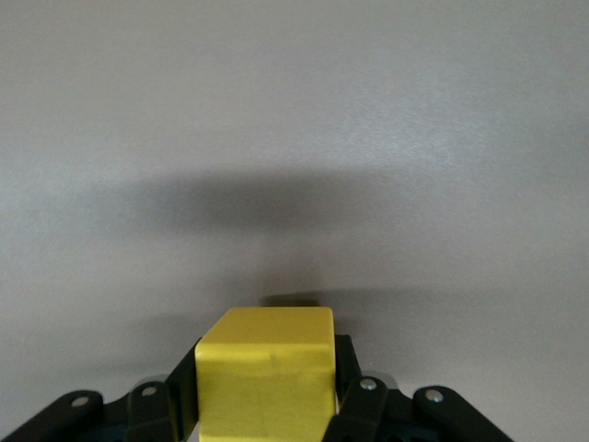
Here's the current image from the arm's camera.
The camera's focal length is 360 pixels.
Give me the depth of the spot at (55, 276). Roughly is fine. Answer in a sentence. It's 7 inches away.
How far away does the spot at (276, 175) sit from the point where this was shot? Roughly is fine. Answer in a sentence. The camera is 7 inches from the spot at (276, 175).
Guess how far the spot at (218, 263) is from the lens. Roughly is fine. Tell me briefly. Depth: 7 inches.
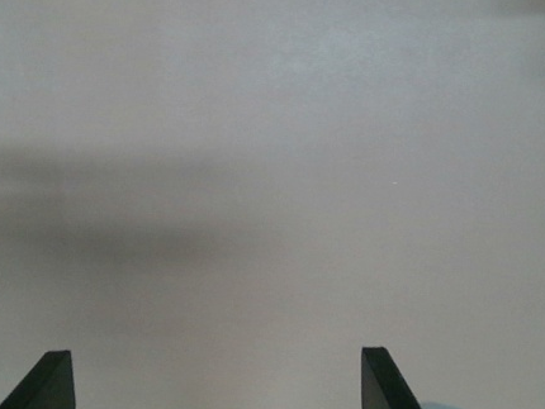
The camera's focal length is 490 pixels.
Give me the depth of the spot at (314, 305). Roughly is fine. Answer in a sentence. It's 25 inches away.
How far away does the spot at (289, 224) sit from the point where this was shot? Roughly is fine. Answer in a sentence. The camera is 24 inches from the spot at (289, 224).
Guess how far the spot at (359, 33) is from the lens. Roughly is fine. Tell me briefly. Depth: 22 inches.
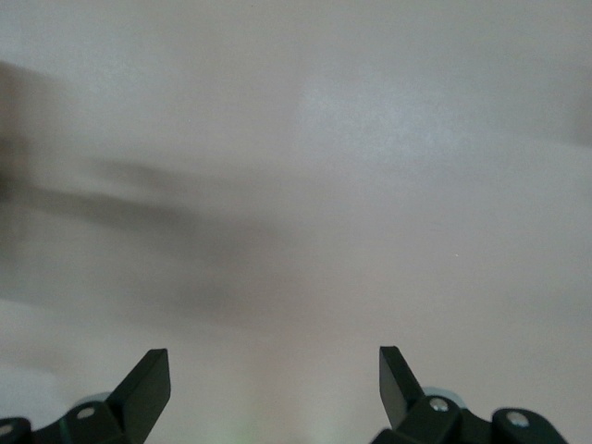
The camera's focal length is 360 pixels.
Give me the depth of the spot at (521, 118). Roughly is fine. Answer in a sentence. It's 20 inches away.
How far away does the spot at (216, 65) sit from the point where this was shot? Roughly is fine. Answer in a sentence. The camera is 20 inches from the spot at (216, 65).
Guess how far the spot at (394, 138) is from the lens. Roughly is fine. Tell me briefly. Depth: 20 inches.
